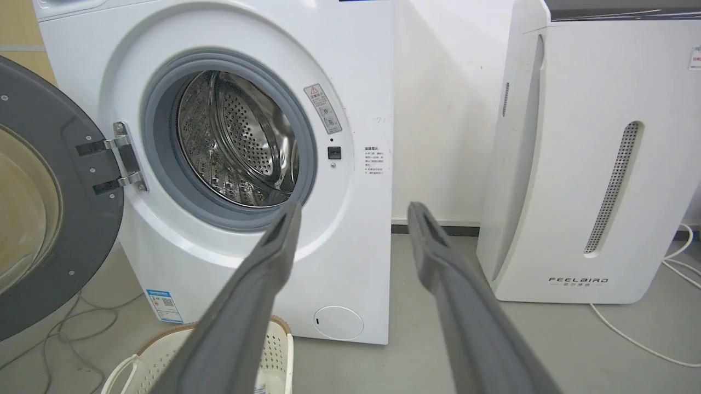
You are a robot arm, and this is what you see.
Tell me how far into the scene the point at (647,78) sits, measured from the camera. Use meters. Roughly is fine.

about 0.45 meters

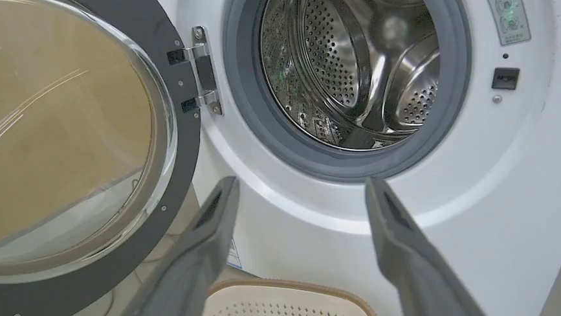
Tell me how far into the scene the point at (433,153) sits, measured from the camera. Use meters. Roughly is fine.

about 0.39 meters

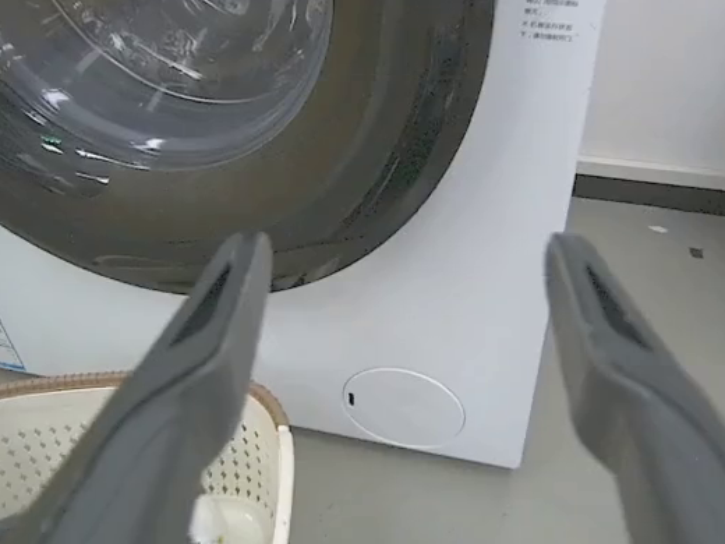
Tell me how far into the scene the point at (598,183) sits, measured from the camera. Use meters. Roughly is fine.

about 1.00 meters

